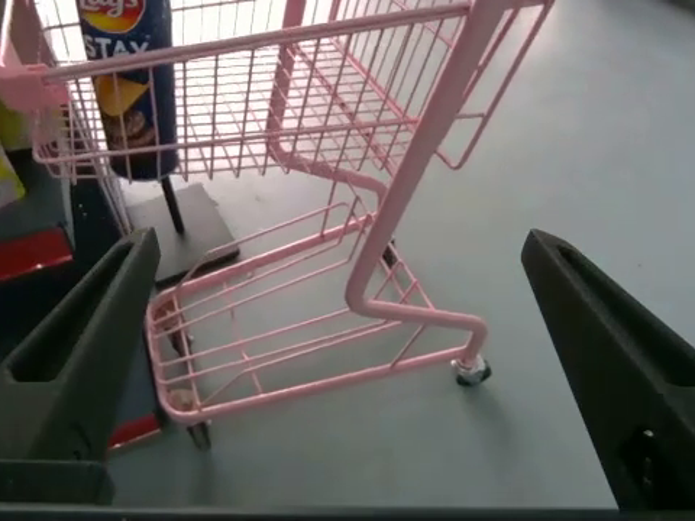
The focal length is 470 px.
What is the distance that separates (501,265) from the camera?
126.7 cm

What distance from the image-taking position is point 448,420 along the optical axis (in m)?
0.985

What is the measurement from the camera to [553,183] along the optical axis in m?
1.499

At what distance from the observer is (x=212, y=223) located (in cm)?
125.7

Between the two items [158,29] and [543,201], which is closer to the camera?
[158,29]

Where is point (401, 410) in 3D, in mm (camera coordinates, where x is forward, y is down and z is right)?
(986, 307, 108)

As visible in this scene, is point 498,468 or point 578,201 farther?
point 578,201

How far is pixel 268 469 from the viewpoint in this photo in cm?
87.4

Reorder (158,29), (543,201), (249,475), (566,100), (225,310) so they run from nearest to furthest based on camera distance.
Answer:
(158,29), (249,475), (225,310), (543,201), (566,100)

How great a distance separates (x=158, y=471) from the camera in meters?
0.839

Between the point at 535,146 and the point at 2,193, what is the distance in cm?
150.5

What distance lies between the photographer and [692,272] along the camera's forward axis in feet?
4.331

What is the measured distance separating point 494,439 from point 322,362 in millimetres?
373

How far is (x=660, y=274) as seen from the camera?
1307 millimetres

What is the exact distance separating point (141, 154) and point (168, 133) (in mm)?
30

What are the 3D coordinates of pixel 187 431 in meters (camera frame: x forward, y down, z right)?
(0.889, 0.331, -0.309)

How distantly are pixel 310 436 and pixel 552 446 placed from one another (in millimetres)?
476

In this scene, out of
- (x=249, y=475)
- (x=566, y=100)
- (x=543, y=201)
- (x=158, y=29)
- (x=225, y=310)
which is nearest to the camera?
(x=158, y=29)

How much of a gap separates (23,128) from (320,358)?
2.249 ft

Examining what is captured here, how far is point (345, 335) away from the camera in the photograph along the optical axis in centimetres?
105.5

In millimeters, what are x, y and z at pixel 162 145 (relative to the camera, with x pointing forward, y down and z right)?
(407, -102, -164)

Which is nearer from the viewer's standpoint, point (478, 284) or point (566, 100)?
point (478, 284)

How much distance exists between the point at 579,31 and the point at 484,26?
2.156 meters
